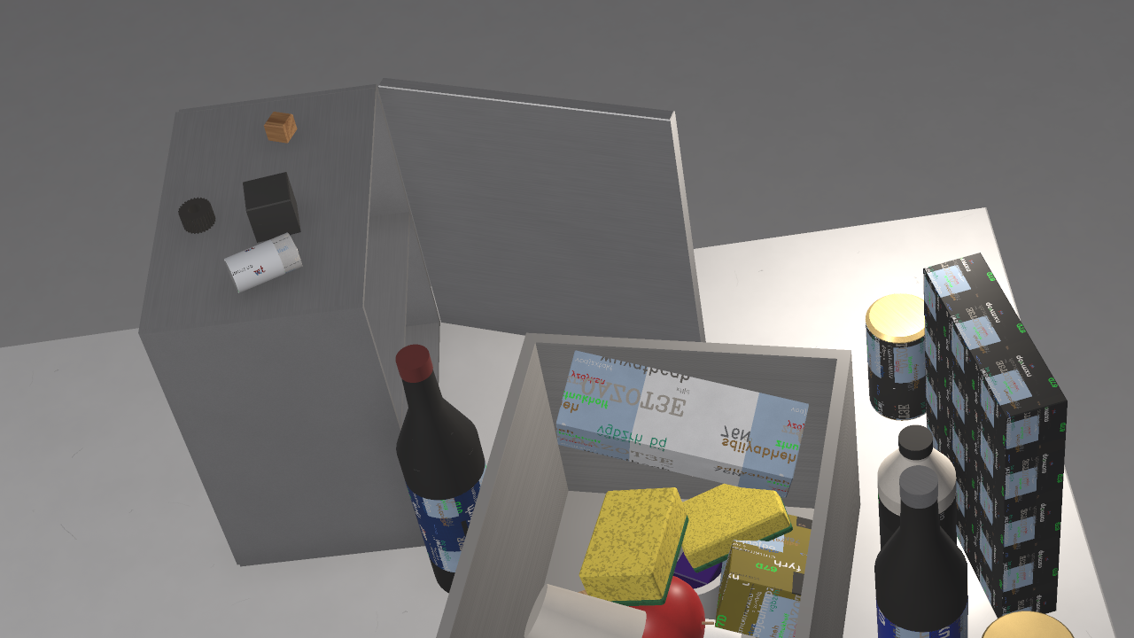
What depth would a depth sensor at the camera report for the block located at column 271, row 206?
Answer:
179 centimeters.
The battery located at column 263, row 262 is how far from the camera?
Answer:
176 centimeters.
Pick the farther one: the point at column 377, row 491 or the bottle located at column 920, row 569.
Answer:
The point at column 377, row 491.
